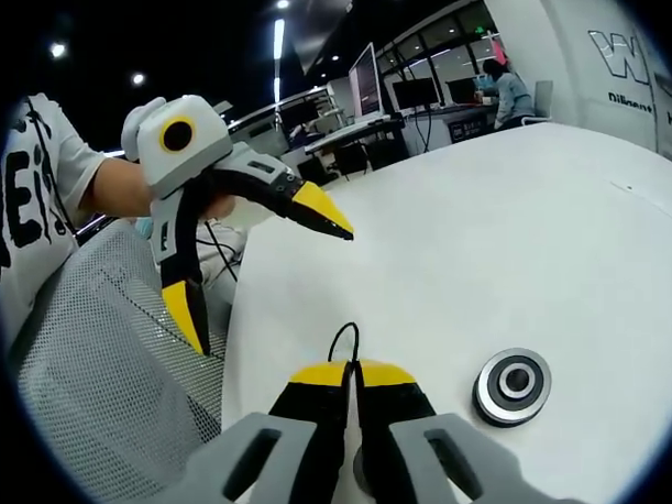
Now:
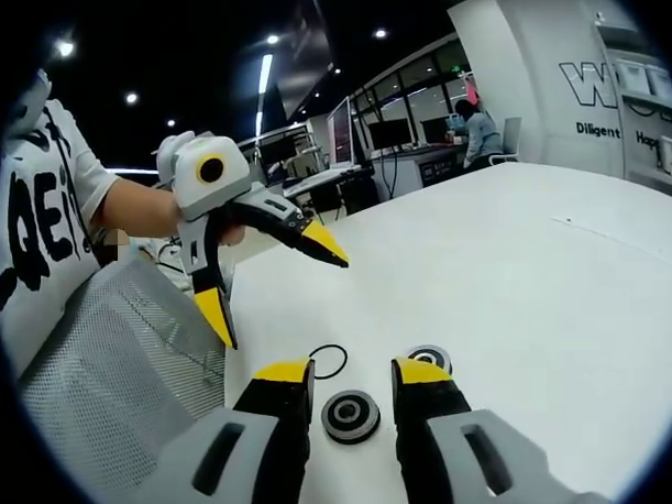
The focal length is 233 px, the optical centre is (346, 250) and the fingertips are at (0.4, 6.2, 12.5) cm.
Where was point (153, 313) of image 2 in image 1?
[142, 292]
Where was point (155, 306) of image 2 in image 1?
[143, 285]
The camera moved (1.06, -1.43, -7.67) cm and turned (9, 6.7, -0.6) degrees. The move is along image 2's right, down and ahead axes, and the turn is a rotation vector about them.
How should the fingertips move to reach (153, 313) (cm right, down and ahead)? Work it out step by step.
In image 1: (142, 292)
Lens distortion: too large to triangulate
Estimated depth ≈ 20.5 cm
Right of the camera ≈ -23.8 cm
Down from the camera ≈ 7.7 cm
Offset = (right, down, depth) − fingertips = (-23.8, 7.7, 20.5) − (0.4, 6.2, 12.5) = (-24.2, 1.5, 8.0) cm
Between the fingers? no
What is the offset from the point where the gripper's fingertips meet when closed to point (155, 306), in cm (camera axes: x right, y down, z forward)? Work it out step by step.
In image 1: (143, 285)
Lens distortion: too large to triangulate
Estimated depth ≈ 21.5 cm
Right of the camera ≈ -24.2 cm
Down from the camera ≈ 7.1 cm
Offset = (right, down, depth) − fingertips = (-24.2, 7.1, 21.5) − (0.4, 6.2, 12.5) = (-24.6, 0.9, 9.0) cm
Between the fingers? no
